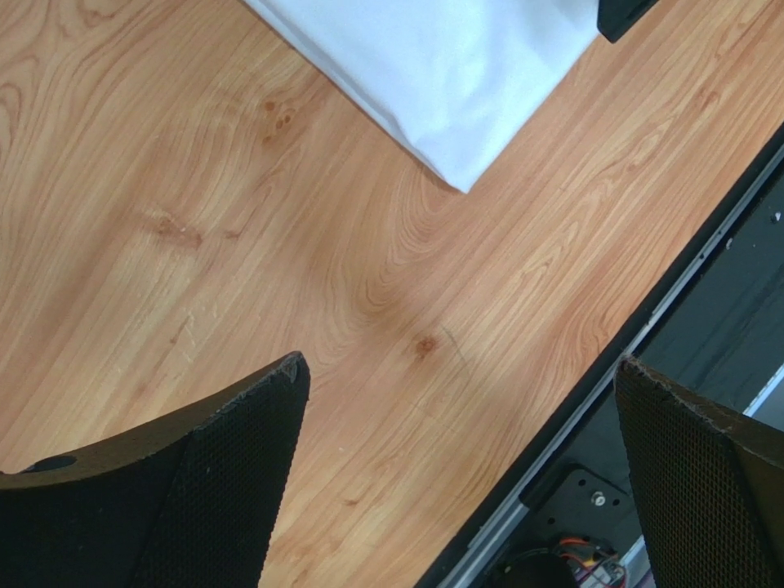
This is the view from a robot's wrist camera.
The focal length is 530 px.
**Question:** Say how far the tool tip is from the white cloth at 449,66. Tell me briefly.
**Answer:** About 9.1 inches from the white cloth at 449,66.

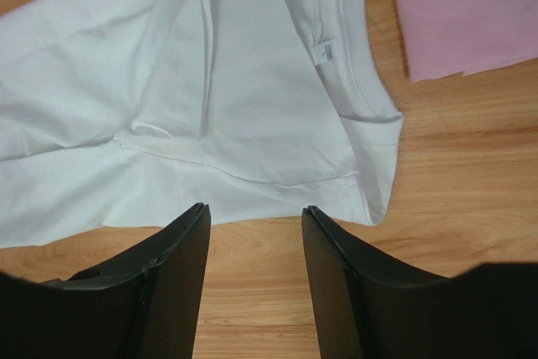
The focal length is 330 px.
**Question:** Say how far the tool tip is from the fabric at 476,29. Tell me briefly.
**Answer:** About 7.2 inches from the fabric at 476,29.

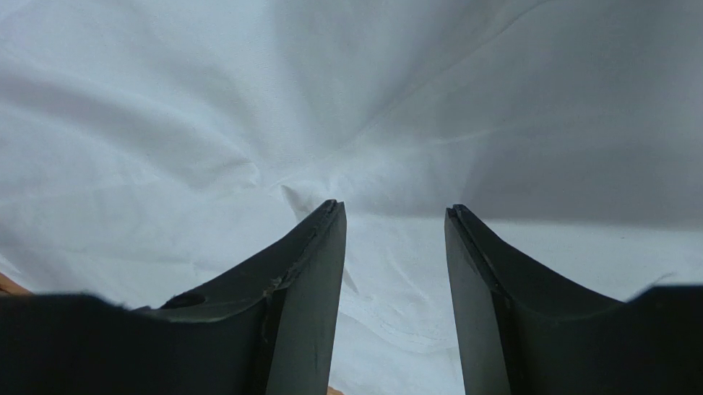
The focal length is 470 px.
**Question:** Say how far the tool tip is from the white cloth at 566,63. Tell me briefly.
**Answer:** About 2.6 inches from the white cloth at 566,63.

